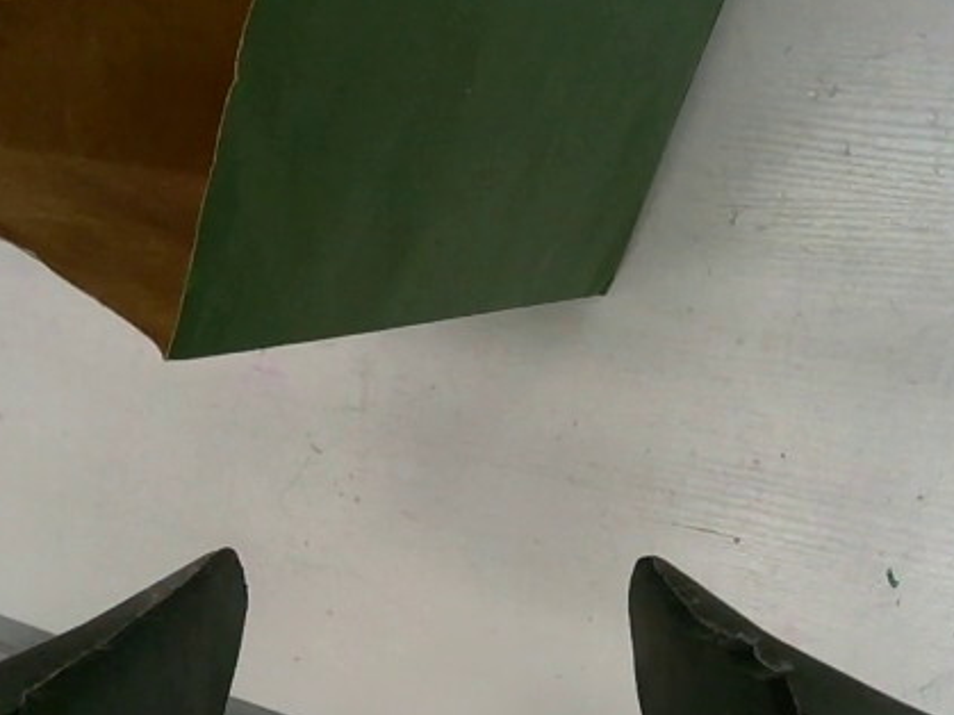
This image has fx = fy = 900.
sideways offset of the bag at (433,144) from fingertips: Left: 0.2 centimetres
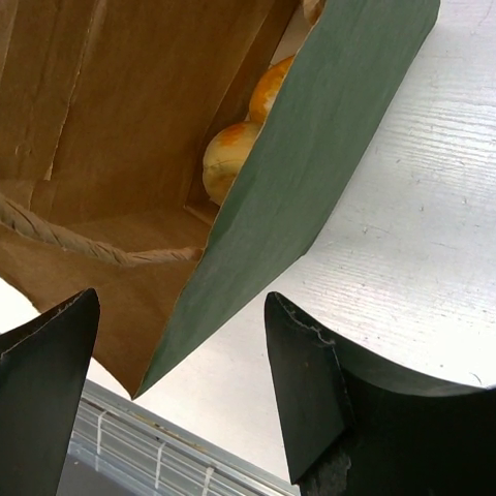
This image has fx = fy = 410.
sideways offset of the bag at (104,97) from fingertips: Left: 4.5 centimetres
